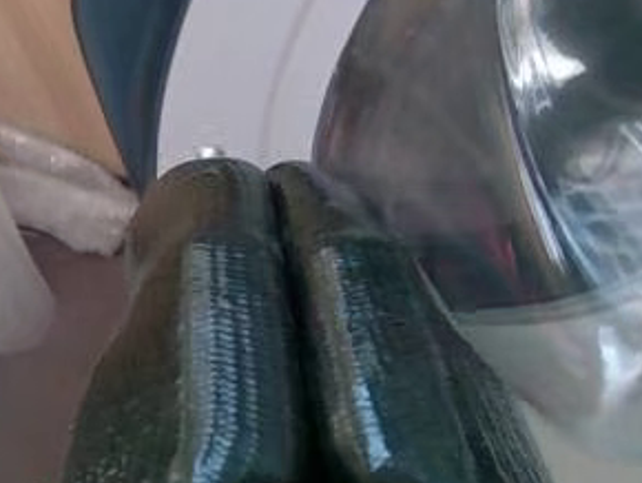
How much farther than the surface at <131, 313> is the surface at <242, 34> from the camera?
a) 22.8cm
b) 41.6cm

a) 22.8cm

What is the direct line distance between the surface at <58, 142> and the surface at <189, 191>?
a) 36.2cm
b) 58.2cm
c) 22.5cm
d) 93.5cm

d) 93.5cm

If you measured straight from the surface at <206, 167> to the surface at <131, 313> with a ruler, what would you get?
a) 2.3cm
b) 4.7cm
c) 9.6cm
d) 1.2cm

a) 2.3cm

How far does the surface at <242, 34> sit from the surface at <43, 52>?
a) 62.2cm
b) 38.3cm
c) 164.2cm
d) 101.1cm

a) 62.2cm

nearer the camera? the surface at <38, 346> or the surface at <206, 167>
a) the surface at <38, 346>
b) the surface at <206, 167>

b) the surface at <206, 167>

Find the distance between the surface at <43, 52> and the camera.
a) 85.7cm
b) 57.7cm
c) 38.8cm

a) 85.7cm

